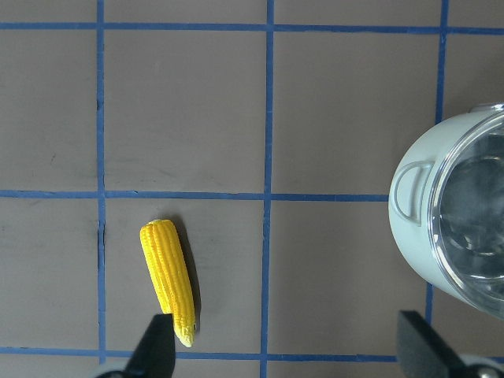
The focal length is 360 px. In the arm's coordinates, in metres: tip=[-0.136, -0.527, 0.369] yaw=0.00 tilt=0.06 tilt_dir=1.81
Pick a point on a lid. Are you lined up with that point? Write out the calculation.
Lid: at (466, 200)
Where the gripper would land: (267, 218)
Offset right in the picture ≈ 0.266 m
Offset up in the picture ≈ 0.026 m
Picture right, in the arm's axes = (cos(yaw), sin(yaw)) = (cos(0.00), sin(0.00)) = (1.000, 0.000)
Picture up, in the arm's axes = (-sin(yaw), cos(yaw)) = (0.000, 1.000)
Move = offset right * picture right + offset up * picture up = 0.266 * (1.000, 0.000) + 0.026 * (0.000, 1.000) = (0.266, 0.026) m
Target = tip + move = (-0.136, -0.527) + (0.266, 0.026) = (0.130, -0.501) m
Length of the move = sqrt(0.266^2 + 0.026^2) = 0.267 m
Lined up (within 0.02 m)? 0.267 >= 0.02, so no
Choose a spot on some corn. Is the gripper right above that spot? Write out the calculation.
Corn: at (160, 240)
Where the gripper would land: (267, 218)
Offset right in the picture ≈ -0.144 m
Offset up in the picture ≈ -0.022 m
Picture right, in the arm's axes = (cos(yaw), sin(yaw)) = (cos(0.00), sin(0.00)) = (1.000, 0.000)
Picture up, in the arm's axes = (-sin(yaw), cos(yaw)) = (0.000, 1.000)
Move = offset right * picture right + offset up * picture up = -0.144 * (1.000, 0.000) + (-0.022) * (0.000, 1.000) = (-0.144, -0.022) m
Target = tip + move = (-0.136, -0.527) + (-0.144, -0.022) = (-0.280, -0.549) m
Length of the move = sqrt((-0.144)^2 + (-0.022)^2) = 0.146 m
Lined up (within 0.02 m)? 0.146 >= 0.02, so no
